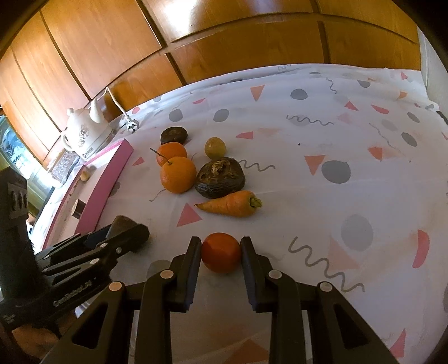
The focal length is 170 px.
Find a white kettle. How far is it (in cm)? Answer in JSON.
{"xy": [87, 129], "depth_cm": 37.4}
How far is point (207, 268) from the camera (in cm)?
12.5
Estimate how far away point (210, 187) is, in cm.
15.5
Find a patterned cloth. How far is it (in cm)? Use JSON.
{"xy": [341, 151], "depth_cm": 14.7}
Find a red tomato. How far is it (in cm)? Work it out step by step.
Location: (221, 251)
Edge pixels: (221, 232), (221, 273)
Apparent size = 273 − 232 = 41 px
Actual size ≈ 2.8 cm
Distance from the camera = focal length × actual size ÷ apparent size = 170 × 2.8 ÷ 41 = 11.6 cm
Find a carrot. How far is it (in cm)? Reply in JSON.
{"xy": [241, 203], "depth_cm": 13.1}
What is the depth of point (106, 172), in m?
0.232
